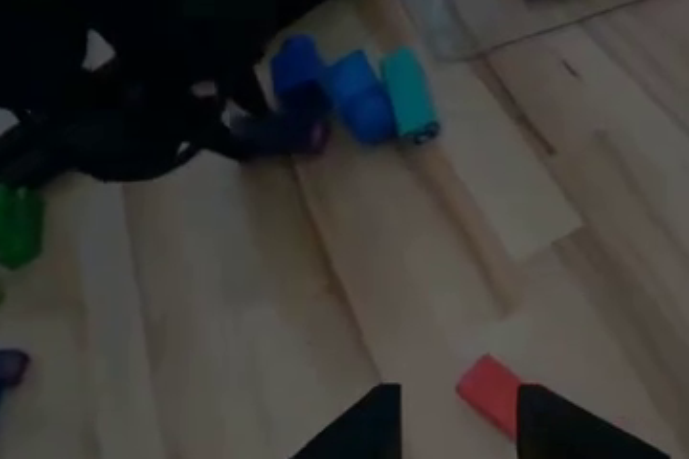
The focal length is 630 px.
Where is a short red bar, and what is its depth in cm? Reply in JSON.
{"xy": [488, 393], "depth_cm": 29.7}
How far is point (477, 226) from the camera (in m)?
0.36
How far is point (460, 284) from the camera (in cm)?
34.4
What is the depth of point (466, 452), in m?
0.30
